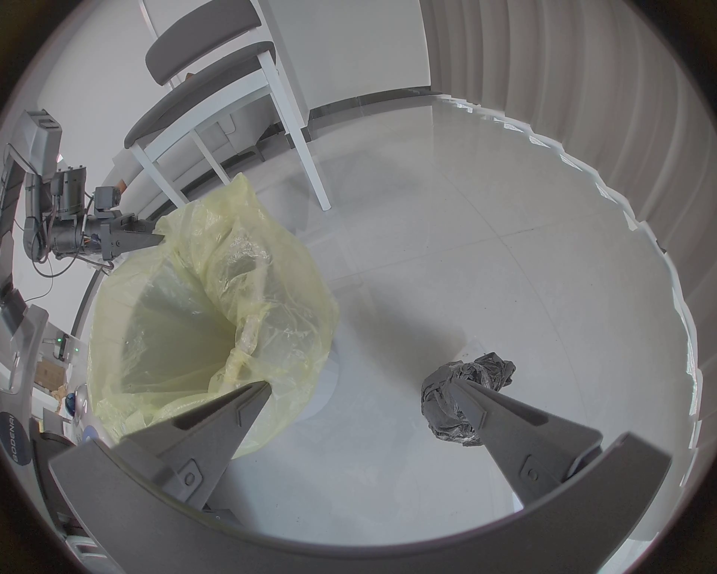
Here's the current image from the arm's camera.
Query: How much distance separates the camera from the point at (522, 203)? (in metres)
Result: 0.403m
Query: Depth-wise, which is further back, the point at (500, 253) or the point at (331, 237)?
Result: the point at (331, 237)
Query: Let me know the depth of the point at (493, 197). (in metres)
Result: 0.431m
